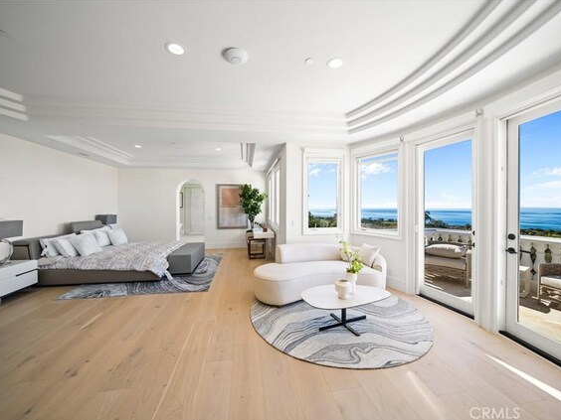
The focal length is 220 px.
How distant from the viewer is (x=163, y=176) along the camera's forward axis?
7.09m

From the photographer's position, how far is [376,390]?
1.67 metres

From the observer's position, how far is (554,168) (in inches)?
83.2

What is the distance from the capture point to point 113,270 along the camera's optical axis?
3950 millimetres

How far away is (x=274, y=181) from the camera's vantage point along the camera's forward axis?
6.36 m

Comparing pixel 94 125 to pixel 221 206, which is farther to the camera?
pixel 221 206

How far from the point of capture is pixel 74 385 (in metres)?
1.71

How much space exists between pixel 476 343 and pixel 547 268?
1.00 meters

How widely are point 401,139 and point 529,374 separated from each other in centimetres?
304

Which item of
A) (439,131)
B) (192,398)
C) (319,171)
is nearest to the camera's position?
(192,398)

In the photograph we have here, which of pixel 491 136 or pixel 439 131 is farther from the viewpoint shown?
pixel 439 131

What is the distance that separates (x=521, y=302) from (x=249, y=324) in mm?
2936

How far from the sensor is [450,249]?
336 cm

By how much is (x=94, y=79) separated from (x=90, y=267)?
3.13 meters

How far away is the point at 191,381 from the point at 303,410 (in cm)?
90

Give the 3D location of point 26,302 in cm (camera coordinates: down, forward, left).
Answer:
(135, 320, 372)

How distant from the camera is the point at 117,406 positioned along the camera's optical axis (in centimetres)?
153

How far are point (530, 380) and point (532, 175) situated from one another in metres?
1.86

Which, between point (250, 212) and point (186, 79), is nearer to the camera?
point (186, 79)

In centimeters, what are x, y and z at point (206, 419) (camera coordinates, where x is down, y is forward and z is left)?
(137, 144, 48)

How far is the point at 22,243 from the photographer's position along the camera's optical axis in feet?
12.2

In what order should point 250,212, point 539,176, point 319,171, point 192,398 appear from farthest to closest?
1. point 250,212
2. point 319,171
3. point 539,176
4. point 192,398

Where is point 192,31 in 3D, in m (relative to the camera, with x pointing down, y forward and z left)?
(-1.51, 1.85, 0.74)
